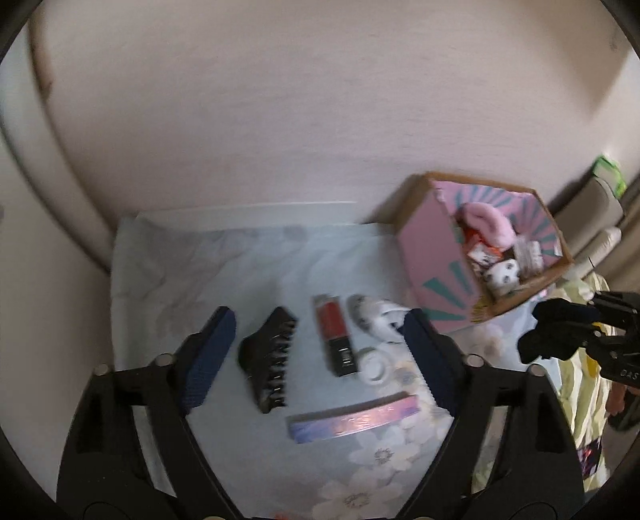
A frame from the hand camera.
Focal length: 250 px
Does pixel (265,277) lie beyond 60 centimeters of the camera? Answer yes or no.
no
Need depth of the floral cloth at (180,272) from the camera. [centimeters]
approx. 26.8 centimeters
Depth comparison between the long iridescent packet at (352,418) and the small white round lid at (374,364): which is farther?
the small white round lid
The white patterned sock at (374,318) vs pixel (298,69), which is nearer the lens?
pixel (298,69)
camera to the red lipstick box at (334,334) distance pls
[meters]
approx. 0.248 meters
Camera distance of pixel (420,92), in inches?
approx. 6.9 inches
